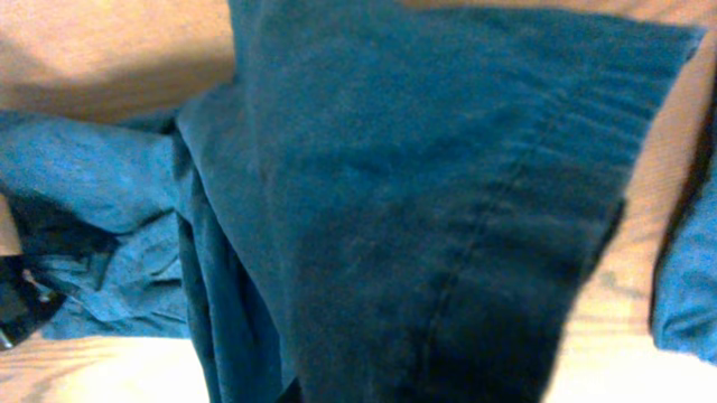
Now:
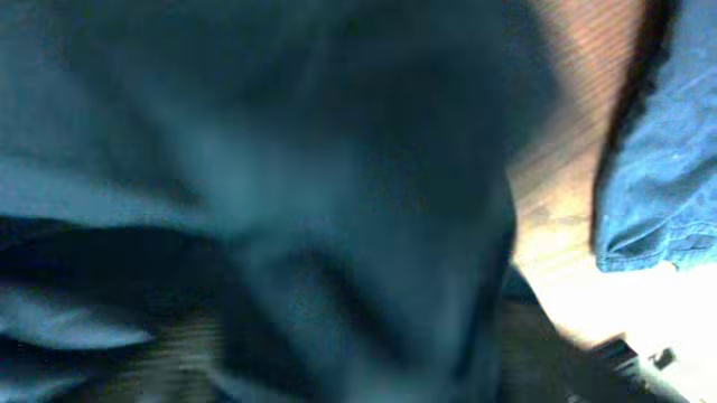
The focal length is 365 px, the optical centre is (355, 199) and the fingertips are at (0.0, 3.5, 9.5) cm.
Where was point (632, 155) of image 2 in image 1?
[687, 245]
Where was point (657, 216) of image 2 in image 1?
[707, 306]
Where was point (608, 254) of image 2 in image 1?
[664, 332]
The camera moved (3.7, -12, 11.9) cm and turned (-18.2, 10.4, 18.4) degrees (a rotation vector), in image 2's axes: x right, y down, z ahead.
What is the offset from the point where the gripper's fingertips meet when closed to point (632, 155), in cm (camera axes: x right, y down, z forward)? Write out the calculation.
In image 1: (687, 245)
Lens distortion: small
Without the rotation = (687, 245) rotated by (18.2, -10.4, -18.4) degrees = (576, 42)
Parallax in y = 42 − 155 = -113 px
Pixels from centre = 42 − 199 = -157 px
Depth = (focal length × move down − pixels from centre × move ahead) ÷ parallax = (365 × (-12) − (-157) × 11.9) ÷ (-113) = (-4380 − (-1868.3)) ÷ (-113) = -2511.7 ÷ (-113) = 22.2 cm
Right of the camera ≈ 17.1 cm
Down from the camera ≈ -2.8 cm
From the fingertips = (right, down, depth) − fingertips = (17.1, -2.8, 22.2) − (0.0, 3.5, 9.5) = (17.1, -6.3, 12.7) cm
Between the fingers? no
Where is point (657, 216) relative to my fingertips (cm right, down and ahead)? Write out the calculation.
In image 1: (707, 306)
Lens distortion: small
Without the rotation = (707, 306) rotated by (18.2, -10.4, -18.4) degrees = (595, 92)
Parallax in y = 92 − 216 = -124 px
Pixels from centre = 92 − 199 = -107 px
Depth = (focal length × move down − pixels from centre × move ahead) ÷ parallax = (365 × (-12) − (-107) × 11.9) ÷ (-124) = (-4380 − (-1273.3)) ÷ (-124) = -3106.7 ÷ (-124) = 25.1 cm
Right of the camera ≈ 21.1 cm
Down from the camera ≈ 1.2 cm
From the fingertips = (right, down, depth) − fingertips = (21.1, 1.2, 25.1) − (0.0, 3.5, 9.5) = (21.1, -2.3, 15.6) cm
Between the fingers? no
